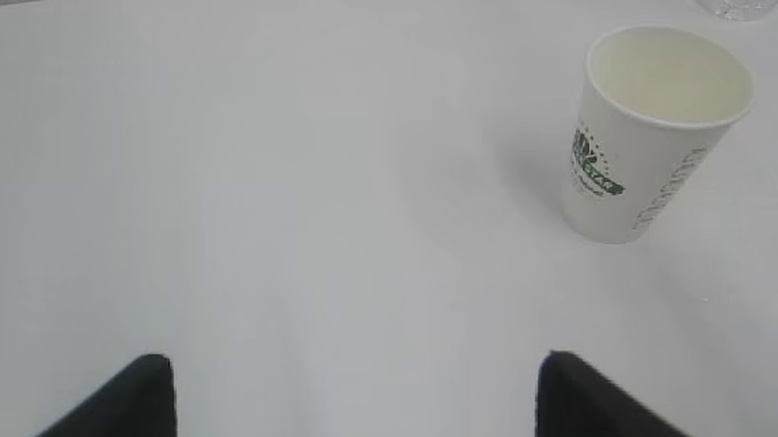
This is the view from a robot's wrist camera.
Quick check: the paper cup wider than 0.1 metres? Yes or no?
No.
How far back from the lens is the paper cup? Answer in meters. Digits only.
0.400
